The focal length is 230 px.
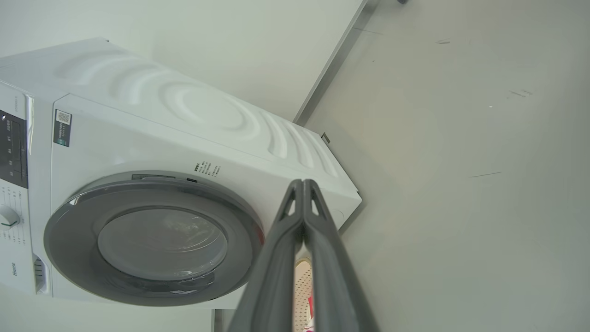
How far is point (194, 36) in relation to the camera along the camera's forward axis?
0.788 meters

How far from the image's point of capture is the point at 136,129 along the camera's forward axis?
15.47 inches

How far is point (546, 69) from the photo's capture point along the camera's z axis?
37.0cm

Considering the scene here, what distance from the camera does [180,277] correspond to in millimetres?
631

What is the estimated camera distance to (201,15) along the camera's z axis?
75.2 cm

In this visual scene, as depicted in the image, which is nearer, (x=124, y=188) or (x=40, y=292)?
(x=124, y=188)

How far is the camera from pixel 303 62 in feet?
2.959

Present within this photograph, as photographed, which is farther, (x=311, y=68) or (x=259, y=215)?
(x=311, y=68)

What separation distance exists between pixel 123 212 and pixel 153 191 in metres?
0.092

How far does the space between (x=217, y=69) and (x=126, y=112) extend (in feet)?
1.801

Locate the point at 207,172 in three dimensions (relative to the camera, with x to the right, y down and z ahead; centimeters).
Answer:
(-17.4, -2.6, 45.5)

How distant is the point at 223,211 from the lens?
468 mm

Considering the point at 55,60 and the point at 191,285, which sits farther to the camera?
the point at 191,285

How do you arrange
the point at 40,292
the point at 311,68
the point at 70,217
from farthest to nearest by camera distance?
the point at 311,68, the point at 40,292, the point at 70,217

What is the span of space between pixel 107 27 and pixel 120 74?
16.07 inches

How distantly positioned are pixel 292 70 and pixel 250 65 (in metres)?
0.164

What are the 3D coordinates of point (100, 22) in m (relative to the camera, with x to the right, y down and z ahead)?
(-0.632, -0.531, 0.706)

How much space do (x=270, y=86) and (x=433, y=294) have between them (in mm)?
880

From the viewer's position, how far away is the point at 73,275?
18.94 inches

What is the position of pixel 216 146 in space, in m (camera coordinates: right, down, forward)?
(-0.160, -0.080, 0.468)

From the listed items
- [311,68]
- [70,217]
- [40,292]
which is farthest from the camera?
[311,68]

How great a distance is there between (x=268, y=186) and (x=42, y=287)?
2.061 ft

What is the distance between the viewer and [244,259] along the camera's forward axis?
0.550 meters
